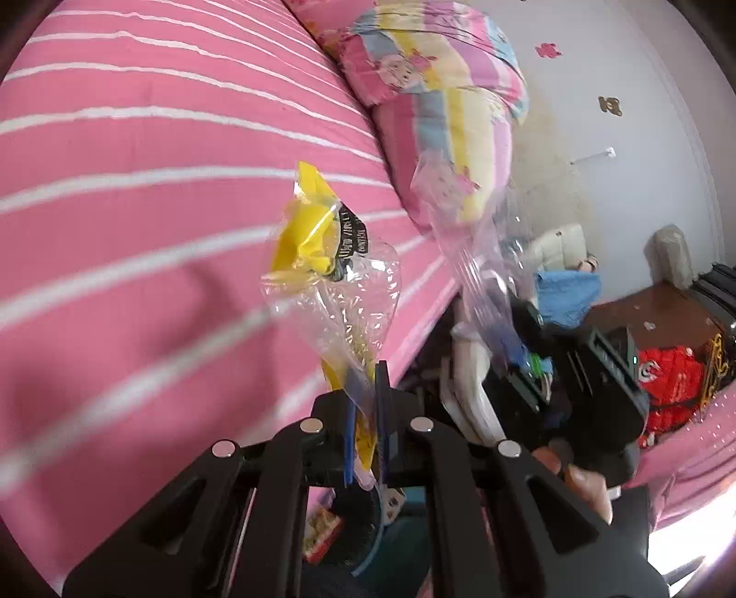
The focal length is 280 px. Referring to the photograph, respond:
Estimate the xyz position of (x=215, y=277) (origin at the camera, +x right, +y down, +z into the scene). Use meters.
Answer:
(-0.105, -0.015, 0.175)

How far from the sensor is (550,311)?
107.6cm

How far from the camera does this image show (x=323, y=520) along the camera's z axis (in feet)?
1.538

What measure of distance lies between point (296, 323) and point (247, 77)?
34.9cm

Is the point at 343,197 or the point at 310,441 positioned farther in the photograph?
the point at 343,197

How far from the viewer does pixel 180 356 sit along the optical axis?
0.138 meters

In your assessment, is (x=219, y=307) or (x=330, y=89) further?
(x=330, y=89)

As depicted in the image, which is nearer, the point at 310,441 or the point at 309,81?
the point at 310,441

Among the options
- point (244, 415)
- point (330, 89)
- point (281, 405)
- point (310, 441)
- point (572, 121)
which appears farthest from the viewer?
point (572, 121)

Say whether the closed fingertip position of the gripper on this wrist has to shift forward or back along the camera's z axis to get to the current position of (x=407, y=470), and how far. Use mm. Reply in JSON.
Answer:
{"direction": "back", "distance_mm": 62}

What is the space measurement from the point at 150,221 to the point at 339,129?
15.42 inches

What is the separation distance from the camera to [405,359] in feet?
1.367

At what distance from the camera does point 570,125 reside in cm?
114.4

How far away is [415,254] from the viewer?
0.524 metres

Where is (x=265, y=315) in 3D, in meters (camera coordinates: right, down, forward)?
(-0.076, 0.012, 0.203)

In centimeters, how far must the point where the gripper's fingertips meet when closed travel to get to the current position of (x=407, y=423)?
4.9

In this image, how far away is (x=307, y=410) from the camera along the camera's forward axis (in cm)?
21.3

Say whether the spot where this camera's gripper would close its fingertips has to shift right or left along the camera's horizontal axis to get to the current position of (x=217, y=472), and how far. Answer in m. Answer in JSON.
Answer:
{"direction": "left", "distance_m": 0.039}

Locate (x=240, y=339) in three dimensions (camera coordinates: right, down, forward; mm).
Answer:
(-86, 27, 180)

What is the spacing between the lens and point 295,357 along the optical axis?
0.711 ft

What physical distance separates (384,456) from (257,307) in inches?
6.21

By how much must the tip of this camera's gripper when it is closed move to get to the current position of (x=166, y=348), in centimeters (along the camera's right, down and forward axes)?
(-11.5, -0.6, 0.1)

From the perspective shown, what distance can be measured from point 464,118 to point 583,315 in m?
1.226

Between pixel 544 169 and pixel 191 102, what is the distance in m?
1.798

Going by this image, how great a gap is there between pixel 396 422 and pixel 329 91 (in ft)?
1.955

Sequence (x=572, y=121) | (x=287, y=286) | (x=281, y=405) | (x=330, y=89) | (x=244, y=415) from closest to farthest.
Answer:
1. (x=287, y=286)
2. (x=244, y=415)
3. (x=281, y=405)
4. (x=330, y=89)
5. (x=572, y=121)

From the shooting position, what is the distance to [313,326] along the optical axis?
10.8cm
